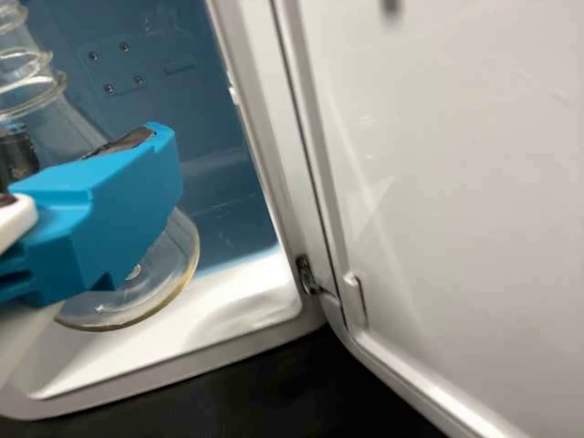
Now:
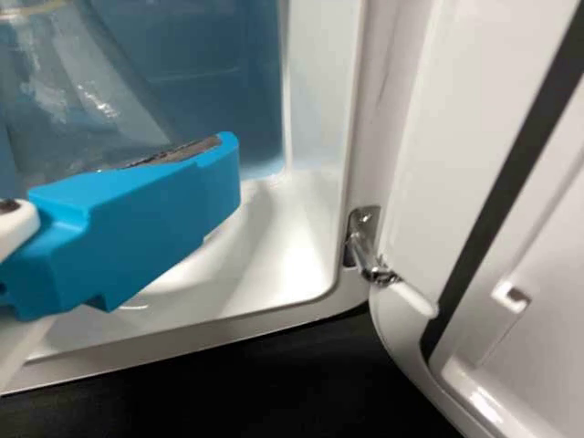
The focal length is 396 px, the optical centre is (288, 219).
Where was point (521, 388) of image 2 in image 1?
[383, 332]
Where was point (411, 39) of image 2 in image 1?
[284, 181]
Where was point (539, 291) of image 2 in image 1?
[359, 273]
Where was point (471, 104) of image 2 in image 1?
[306, 201]
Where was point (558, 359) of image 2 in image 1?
[381, 306]
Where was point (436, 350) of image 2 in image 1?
[348, 324]
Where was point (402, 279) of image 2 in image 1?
[327, 291]
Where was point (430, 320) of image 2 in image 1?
[340, 308]
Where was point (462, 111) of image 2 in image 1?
[305, 204]
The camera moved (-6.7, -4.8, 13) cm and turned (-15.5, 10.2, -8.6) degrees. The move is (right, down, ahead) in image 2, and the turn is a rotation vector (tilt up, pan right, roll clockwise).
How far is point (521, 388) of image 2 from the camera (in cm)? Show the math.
Same point in image 1: (383, 332)
Lens distortion: small
Corrected for the turn = (383, 332) rotated by (15.5, -10.2, 8.6) degrees = (299, 228)
Disparity in x = 299 - 521 = -222 px
Pixels from centre = 299 - 288 = 11 px
Depth = (focal length × move right - pixels from centre × move ahead) / disparity = (396 × (-6.7) - 11 × 13) / (-222) = (-2653.2 - 143) / (-222) = -2796.2 / (-222) = 12.6 cm
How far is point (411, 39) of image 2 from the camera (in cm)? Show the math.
Same point in image 1: (284, 181)
Lens distortion: small
Corrected for the turn = (284, 181) rotated by (15.5, -10.2, 8.6) degrees = (225, 60)
Disparity in x = 225 - 411 = -186 px
Pixels from centre = 225 - 288 = -63 px
Depth = (focal length × move right - pixels from centre × move ahead) / disparity = (396 × (-6.7) - (-63) × 13) / (-186) = (-2653.2 - (-819)) / (-186) = -1834.2 / (-186) = 9.9 cm
